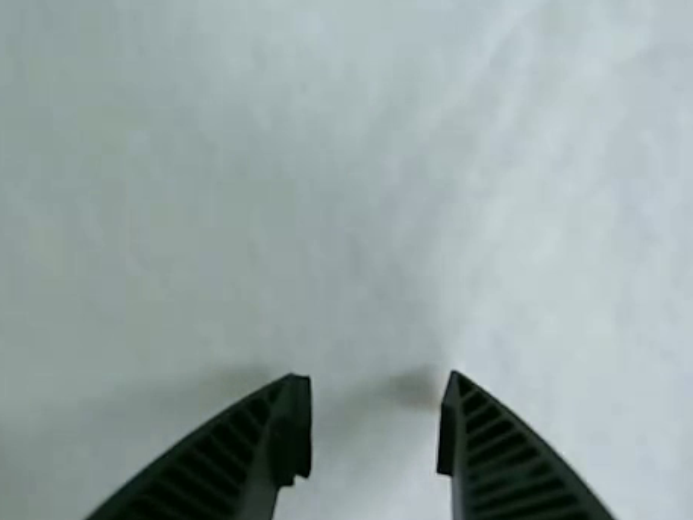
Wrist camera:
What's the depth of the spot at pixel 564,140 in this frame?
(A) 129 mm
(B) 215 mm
A
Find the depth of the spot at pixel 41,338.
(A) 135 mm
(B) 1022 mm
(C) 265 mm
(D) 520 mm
A
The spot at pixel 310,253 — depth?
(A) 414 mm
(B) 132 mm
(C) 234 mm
B
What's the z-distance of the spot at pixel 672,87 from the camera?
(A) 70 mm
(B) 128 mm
B
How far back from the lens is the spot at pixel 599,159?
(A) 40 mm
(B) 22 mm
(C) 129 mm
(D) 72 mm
C
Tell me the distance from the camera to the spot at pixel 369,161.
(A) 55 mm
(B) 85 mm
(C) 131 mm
C
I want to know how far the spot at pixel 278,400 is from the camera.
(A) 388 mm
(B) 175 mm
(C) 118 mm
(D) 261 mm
C
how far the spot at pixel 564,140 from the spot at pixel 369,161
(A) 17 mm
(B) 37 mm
B
